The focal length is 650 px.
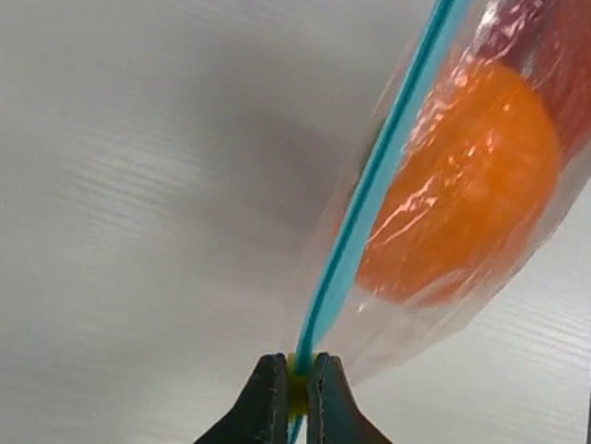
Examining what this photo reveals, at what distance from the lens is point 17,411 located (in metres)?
0.233

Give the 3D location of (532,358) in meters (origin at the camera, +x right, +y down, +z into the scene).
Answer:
(0.125, 0.072, 0.334)

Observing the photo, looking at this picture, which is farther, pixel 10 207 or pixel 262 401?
pixel 10 207

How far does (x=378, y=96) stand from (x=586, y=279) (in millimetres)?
158

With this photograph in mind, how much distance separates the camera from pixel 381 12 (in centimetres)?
34.8

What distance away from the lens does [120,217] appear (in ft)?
0.876

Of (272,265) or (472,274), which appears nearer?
(472,274)

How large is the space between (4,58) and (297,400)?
21.6 centimetres

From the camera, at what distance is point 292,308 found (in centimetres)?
28.5

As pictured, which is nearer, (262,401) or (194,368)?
(262,401)

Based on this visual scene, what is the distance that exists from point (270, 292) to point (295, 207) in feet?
0.137

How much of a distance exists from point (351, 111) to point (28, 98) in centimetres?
14.8

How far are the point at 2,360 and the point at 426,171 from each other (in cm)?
16.8

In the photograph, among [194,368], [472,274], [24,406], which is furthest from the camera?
[194,368]

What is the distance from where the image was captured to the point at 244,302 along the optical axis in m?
0.279

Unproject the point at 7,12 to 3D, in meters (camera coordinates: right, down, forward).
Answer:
(-0.117, -0.084, 0.271)

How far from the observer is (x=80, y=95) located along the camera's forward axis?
0.899 ft

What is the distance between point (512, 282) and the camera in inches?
13.40

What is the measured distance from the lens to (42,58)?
0.272 metres

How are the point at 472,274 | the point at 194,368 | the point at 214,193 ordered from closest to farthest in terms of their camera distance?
the point at 472,274
the point at 194,368
the point at 214,193

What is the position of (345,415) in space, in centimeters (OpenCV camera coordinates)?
(0.8, 3.1, 10.3)

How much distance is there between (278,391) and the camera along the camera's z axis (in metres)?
0.115

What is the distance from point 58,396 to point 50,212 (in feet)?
0.236
